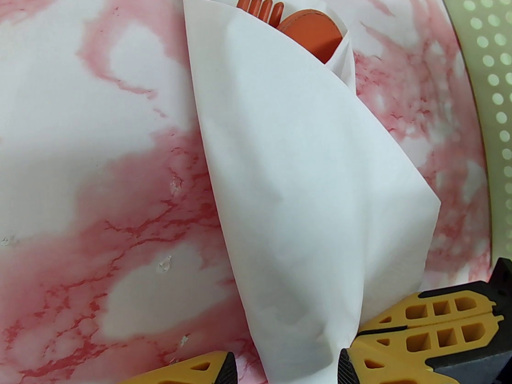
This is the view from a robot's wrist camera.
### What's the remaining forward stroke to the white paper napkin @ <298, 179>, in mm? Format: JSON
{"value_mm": 13}

